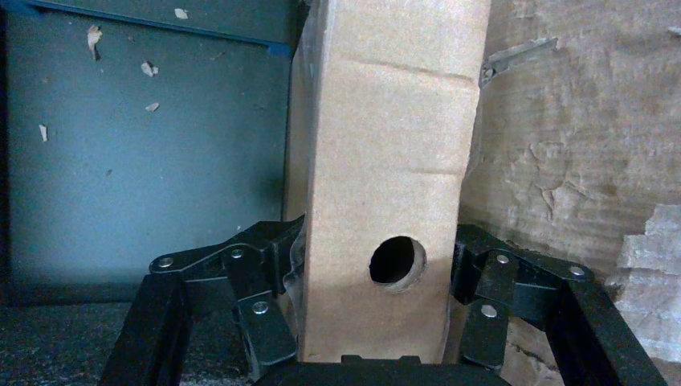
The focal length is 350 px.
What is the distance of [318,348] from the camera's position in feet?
0.376

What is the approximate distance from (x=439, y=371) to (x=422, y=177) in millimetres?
61

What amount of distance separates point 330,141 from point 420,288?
0.194ft

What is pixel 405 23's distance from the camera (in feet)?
0.342

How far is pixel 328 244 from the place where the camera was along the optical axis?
0.360 feet

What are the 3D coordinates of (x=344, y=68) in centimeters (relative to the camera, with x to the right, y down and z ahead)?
(0.0, -3.7, 10.2)

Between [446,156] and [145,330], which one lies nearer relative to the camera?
[145,330]

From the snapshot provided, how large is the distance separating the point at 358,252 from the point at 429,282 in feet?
0.094

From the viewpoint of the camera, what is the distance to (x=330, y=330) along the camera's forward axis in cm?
11.5

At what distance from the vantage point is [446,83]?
0.363 ft

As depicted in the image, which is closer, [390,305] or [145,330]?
[145,330]

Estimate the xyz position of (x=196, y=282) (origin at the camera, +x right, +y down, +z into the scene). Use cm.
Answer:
(-4.2, 2.5, 10.1)

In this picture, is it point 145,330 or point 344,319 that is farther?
point 344,319

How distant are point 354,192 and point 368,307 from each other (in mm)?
39

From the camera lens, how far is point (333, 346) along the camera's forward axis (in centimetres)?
11.6

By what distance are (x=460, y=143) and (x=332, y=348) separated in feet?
0.263

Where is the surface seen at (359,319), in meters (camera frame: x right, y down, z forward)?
(0.006, 0.041, 0.117)

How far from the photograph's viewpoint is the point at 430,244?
11.9 centimetres

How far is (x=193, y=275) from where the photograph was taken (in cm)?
10.3

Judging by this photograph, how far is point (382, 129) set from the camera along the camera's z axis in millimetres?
108
